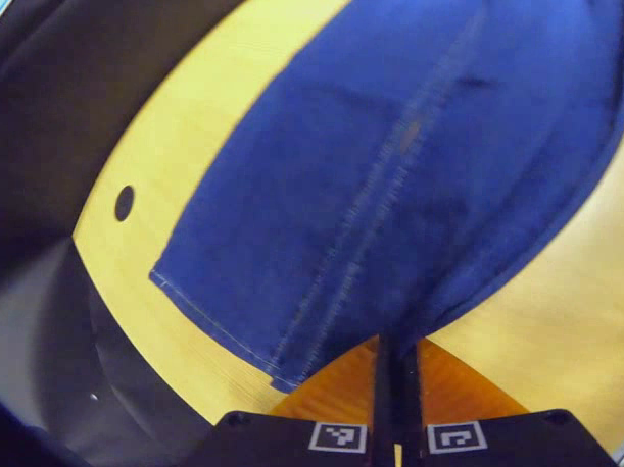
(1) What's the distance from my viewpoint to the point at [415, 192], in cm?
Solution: Somewhere near 21.7 centimetres.
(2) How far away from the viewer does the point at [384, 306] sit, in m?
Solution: About 0.204 metres from the camera.
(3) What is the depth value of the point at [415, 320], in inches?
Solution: It's roughly 7.4 inches from the lens.
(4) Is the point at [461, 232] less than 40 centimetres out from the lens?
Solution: yes
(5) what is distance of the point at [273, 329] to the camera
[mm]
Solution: Approximately 238 millimetres.
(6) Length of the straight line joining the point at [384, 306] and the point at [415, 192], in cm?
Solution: About 9.2 centimetres, straight-line.
